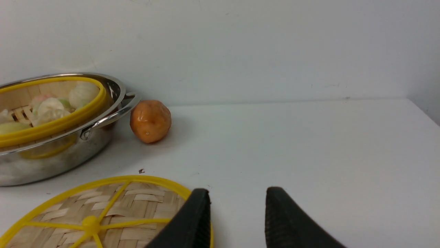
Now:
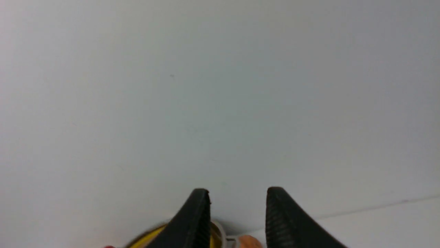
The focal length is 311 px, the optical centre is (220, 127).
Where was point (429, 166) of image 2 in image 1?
[397, 57]
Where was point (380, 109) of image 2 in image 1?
out of view
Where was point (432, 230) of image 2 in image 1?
[382, 127]
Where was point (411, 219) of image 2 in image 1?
[359, 114]
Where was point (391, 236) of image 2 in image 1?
[333, 127]
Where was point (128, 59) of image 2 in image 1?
out of view
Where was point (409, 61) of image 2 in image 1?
out of view
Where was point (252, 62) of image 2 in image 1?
out of view
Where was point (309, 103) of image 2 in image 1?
out of view
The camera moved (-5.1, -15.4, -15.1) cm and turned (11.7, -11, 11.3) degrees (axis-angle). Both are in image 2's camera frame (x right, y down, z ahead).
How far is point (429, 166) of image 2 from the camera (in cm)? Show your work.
Same point in image 1: (397, 57)
Lens distortion: small
Without the rotation = (397, 57) rotated by (-11.7, 11, -11.3) degrees = (464, 74)
Disparity in y = 74 - 166 = -92 px
Pixels from centre = 74 - 127 = -53 px
Depth = (focal length × move down - pixels from centre × move ahead) / disparity = (311 × (-15.4) - (-53) × (-15.1)) / (-92) = (-4789.4 - 800.3) / (-92) = -5589.7 / (-92) = 60.8 cm
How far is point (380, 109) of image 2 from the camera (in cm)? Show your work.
Same point in image 1: out of view, so can't triangulate
Estimated depth ≈ 57.9 cm
